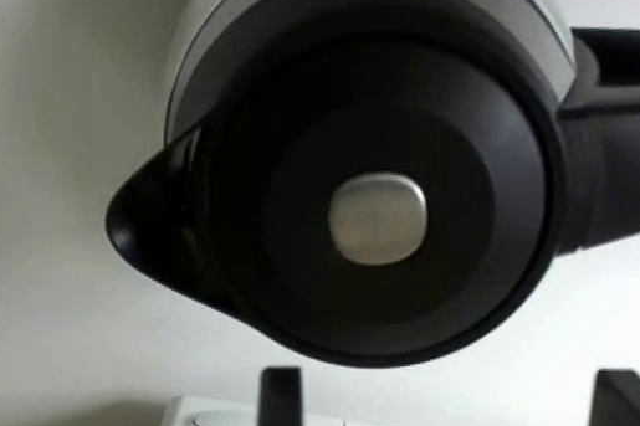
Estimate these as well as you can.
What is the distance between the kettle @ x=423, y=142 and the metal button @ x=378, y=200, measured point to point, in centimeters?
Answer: Best guess: 2.0cm.
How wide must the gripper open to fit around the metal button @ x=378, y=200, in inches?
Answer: That'd be about 1.0in.
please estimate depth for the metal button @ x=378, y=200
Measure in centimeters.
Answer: 24.7cm, roughly.
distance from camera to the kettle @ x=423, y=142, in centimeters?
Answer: About 23.9cm from the camera.
